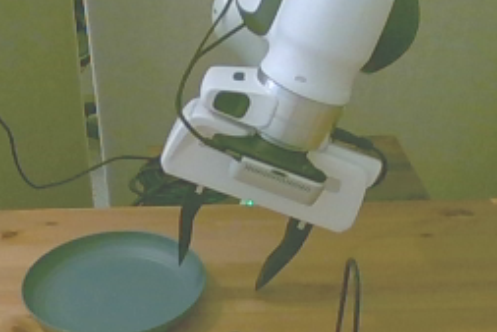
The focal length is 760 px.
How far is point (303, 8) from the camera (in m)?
0.629
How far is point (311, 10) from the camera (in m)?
0.625
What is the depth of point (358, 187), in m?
0.723
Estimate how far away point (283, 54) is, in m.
0.655
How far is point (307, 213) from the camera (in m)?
0.742
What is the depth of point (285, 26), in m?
0.646
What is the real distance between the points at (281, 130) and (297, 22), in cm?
9.2
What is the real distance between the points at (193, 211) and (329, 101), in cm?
17.7
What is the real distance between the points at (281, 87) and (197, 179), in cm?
12.4
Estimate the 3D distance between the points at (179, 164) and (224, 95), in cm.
8.6
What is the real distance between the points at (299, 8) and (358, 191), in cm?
18.5
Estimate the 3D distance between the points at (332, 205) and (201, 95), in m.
0.169
